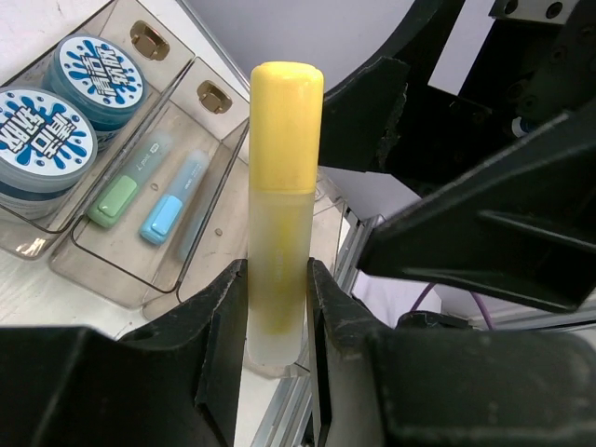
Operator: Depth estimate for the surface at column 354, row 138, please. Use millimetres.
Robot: 179 millimetres
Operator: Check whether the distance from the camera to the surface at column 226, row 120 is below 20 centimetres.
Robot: no
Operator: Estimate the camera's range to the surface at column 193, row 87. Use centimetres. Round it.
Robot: 39 centimetres
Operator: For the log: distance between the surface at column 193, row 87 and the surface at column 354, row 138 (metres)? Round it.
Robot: 0.27 metres
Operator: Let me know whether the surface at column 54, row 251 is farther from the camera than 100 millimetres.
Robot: yes
